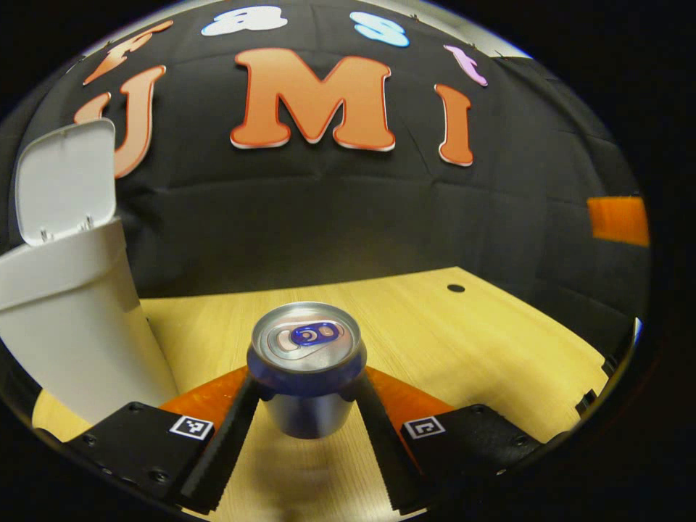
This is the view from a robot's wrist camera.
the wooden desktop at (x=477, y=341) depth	40 cm
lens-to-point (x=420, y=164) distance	56 cm
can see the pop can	1
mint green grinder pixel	not visible
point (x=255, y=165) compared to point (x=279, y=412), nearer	point (x=279, y=412)
